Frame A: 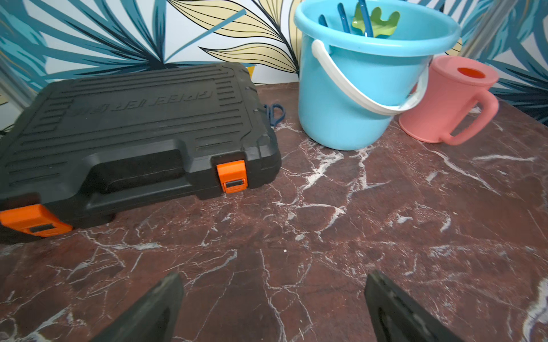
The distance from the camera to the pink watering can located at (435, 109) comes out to 34cm.
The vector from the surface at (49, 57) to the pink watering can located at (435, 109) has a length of 78cm.
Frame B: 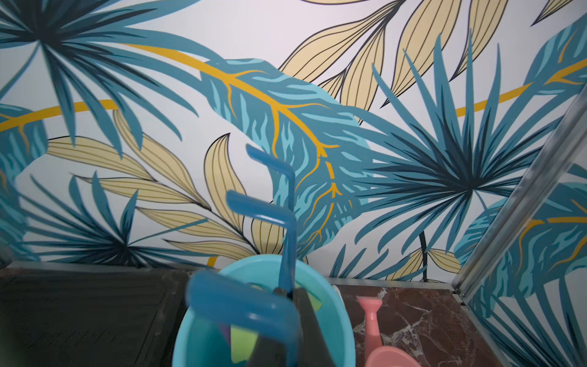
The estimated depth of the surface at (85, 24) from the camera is 31cm.
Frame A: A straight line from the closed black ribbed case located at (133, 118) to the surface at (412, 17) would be 46cm long.
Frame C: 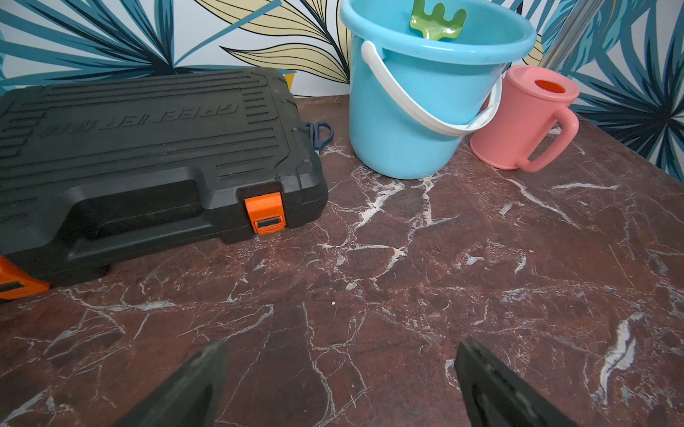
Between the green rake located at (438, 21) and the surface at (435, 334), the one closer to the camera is the surface at (435, 334).
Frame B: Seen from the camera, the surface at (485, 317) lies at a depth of 52cm.
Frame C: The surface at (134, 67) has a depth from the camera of 42cm.
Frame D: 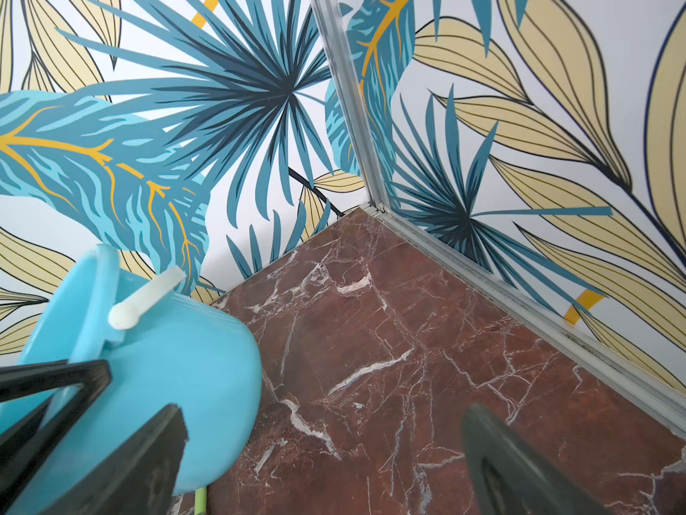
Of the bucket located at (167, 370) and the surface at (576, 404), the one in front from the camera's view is the bucket located at (167, 370).
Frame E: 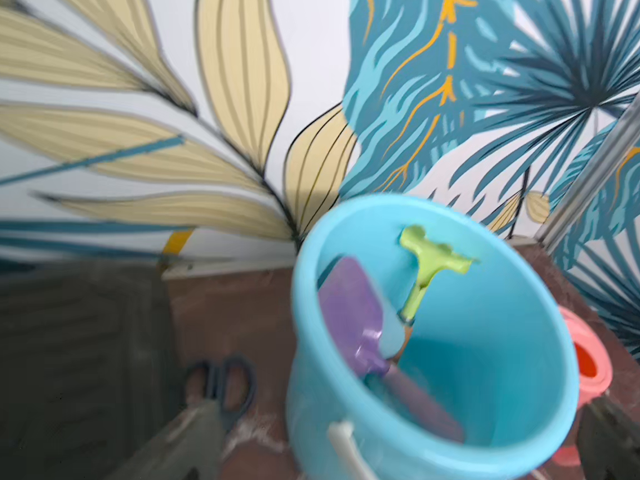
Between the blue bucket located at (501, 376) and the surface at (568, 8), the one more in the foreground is the blue bucket located at (501, 376).
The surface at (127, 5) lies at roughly 30cm from the camera.
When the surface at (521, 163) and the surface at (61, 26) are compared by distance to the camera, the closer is the surface at (61, 26).
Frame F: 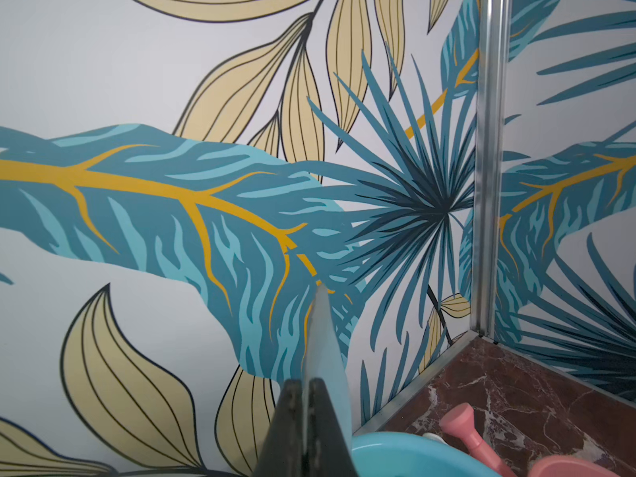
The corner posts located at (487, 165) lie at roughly 53cm from the camera.
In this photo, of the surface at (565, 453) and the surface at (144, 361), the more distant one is the surface at (565, 453).
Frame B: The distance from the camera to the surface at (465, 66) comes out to 35cm.
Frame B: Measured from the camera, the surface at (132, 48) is 33cm away.
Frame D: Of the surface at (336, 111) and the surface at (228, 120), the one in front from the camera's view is the surface at (228, 120).
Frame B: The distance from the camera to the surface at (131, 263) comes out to 53cm.
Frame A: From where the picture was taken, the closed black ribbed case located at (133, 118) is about 28cm away.
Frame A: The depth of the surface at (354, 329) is 20cm.
